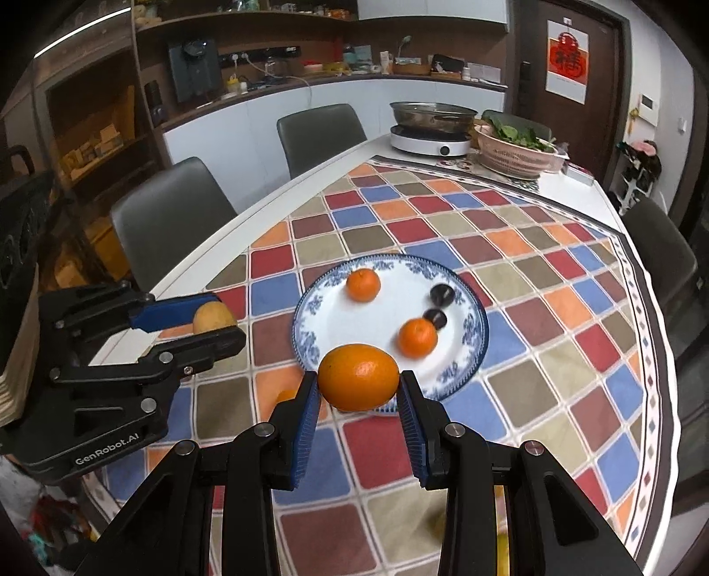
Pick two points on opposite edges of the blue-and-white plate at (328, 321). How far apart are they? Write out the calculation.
True span: about 22.2 cm
Opposite edges: (300, 298), (488, 342)
Span in the image = sqrt((488 - 300)^2 + (342 - 298)^2) = 193 px
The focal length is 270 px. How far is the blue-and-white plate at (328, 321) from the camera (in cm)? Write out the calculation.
Depth = focal length * true span / span in the image = 270 * 22.2 / 193 = 31.1 cm
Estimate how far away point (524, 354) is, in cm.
26.7
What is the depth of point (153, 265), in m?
0.655
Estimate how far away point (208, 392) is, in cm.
26.1
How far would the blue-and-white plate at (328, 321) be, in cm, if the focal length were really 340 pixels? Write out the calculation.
Depth = focal length * true span / span in the image = 340 * 22.2 / 193 = 39.1 cm
